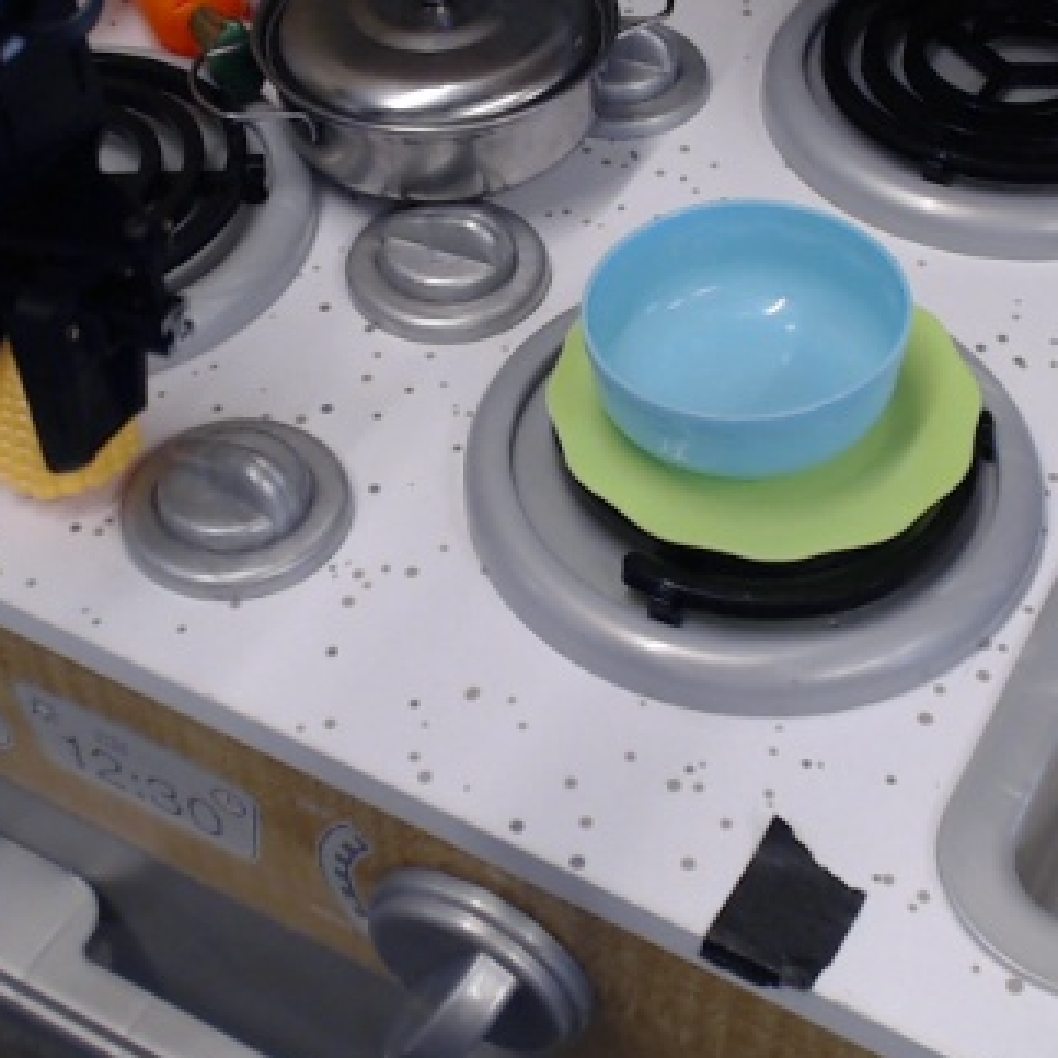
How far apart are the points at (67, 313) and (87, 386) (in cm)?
2.0
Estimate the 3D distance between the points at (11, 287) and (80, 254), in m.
0.02
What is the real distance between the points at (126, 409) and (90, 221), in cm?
6.3
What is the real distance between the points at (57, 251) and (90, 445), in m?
0.05
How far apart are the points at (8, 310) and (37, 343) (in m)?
0.009
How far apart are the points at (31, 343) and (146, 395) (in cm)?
4.1
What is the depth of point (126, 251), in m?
0.40
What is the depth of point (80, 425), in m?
0.43
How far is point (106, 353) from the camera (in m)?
0.44
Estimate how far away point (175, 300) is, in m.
0.41
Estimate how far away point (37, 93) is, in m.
0.41
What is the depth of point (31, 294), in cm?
41.2
